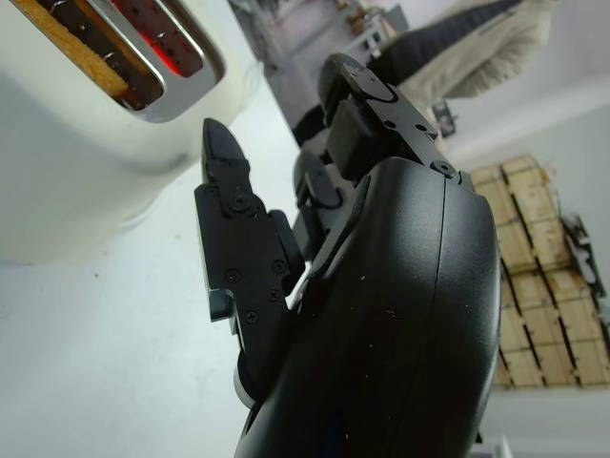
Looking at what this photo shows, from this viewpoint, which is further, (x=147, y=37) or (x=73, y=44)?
(x=147, y=37)

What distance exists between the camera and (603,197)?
9.295ft

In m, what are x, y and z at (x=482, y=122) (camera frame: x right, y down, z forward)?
(2.185, -1.180, 3.314)

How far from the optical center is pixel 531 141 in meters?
3.095

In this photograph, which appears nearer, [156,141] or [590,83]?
[156,141]

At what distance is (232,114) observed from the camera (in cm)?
16.2

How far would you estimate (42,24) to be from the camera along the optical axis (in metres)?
0.106

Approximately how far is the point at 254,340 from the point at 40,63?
0.109 m

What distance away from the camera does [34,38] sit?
0.089 m

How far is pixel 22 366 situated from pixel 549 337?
447.1cm

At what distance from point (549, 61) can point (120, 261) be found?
421.3cm

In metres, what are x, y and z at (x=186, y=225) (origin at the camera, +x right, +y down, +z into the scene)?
(-0.114, 0.002, 0.301)

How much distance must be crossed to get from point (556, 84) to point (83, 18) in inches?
164.76

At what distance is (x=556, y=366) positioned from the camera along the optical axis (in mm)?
3141

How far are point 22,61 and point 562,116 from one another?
4186 mm

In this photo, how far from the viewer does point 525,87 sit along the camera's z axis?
3.036 m

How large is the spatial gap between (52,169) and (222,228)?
0.279ft

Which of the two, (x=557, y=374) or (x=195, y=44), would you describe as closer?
(x=195, y=44)

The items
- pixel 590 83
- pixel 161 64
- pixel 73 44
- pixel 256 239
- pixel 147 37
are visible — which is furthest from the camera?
pixel 590 83

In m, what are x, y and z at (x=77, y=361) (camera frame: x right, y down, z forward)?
(-0.157, 0.099, 0.204)

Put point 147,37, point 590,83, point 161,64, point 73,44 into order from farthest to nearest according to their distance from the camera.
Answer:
point 590,83 → point 147,37 → point 161,64 → point 73,44

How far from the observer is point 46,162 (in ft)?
0.361

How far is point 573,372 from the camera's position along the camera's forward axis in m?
3.088
